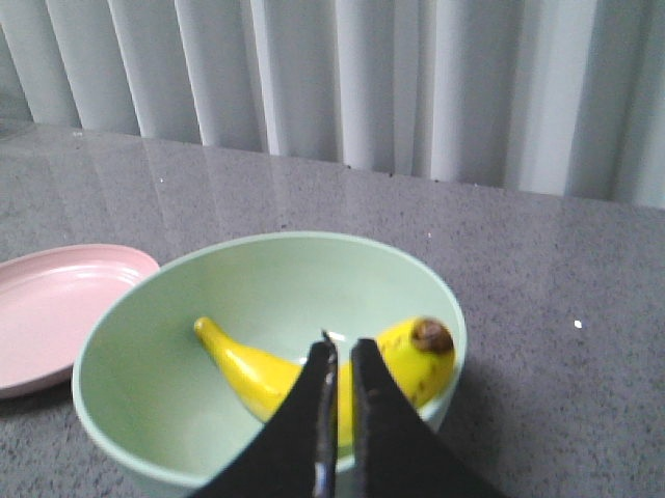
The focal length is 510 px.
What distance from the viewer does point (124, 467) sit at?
196 millimetres

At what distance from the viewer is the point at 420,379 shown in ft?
0.671

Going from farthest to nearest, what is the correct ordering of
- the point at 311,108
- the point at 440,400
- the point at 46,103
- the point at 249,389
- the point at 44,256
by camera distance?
1. the point at 46,103
2. the point at 311,108
3. the point at 44,256
4. the point at 249,389
5. the point at 440,400

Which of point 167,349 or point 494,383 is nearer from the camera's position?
point 167,349

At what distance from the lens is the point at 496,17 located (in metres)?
0.557

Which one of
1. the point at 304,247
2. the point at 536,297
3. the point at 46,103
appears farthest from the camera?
the point at 46,103

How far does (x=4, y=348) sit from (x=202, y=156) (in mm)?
461

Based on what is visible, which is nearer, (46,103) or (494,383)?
(494,383)

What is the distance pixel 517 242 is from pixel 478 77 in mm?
210

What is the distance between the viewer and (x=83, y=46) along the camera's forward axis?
33.18 inches

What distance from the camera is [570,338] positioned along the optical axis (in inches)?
15.15

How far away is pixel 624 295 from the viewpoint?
16.84 inches

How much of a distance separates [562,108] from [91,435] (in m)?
0.543

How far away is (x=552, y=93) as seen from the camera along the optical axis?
0.564 metres

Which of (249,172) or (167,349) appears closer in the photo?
(167,349)

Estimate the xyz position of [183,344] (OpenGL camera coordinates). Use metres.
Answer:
(-0.098, -0.068, -0.327)

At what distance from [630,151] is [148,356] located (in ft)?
1.761

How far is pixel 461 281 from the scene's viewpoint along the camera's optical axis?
45.7 centimetres

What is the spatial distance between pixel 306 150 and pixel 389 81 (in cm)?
16.8

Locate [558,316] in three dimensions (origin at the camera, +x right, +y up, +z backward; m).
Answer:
(0.177, -0.063, -0.408)

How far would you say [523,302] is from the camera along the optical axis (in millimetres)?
426

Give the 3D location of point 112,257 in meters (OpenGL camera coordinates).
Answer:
(-0.215, -0.019, -0.492)

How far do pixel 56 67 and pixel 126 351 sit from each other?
82.0cm
